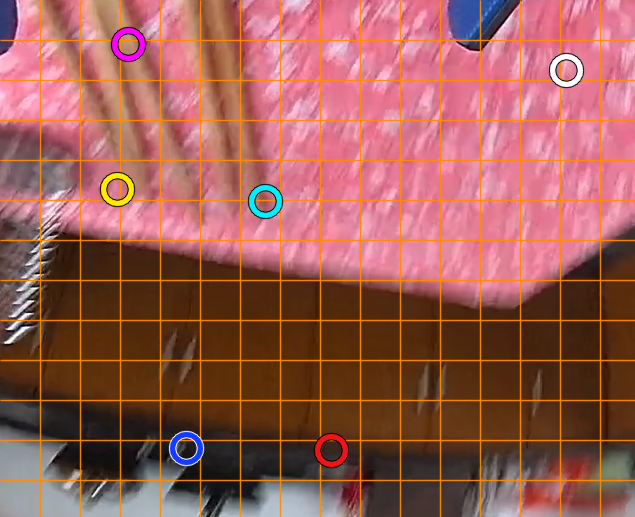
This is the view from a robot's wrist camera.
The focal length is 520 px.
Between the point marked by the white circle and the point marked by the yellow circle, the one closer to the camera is the point marked by the white circle.
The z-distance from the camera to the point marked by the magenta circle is 0.242 m.
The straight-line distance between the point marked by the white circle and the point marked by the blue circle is 1.448 m.
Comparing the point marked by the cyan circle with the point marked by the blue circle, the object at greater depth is the point marked by the blue circle.
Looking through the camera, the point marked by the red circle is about 1.394 m away.
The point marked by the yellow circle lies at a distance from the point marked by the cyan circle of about 0.120 m.
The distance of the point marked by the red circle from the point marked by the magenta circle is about 1.329 m.
